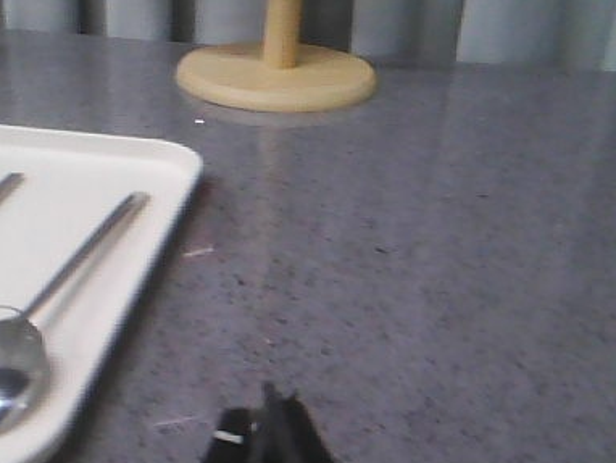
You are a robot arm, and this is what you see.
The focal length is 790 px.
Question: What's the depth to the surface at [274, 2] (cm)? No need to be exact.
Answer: The z-distance from the camera to the surface at [274, 2] is 58 centimeters.

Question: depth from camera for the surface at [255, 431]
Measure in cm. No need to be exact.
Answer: The surface at [255, 431] has a depth from the camera of 10 centimeters.

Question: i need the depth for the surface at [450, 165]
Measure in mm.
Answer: Seen from the camera, the surface at [450, 165] lies at a depth of 468 millimeters.

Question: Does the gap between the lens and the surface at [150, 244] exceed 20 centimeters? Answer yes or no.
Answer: Yes

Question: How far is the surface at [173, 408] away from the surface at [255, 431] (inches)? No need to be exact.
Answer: The Euclidean distance from the surface at [173, 408] to the surface at [255, 431] measures 6 inches.

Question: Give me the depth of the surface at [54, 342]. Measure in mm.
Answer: The camera sees the surface at [54, 342] at a depth of 282 millimeters.

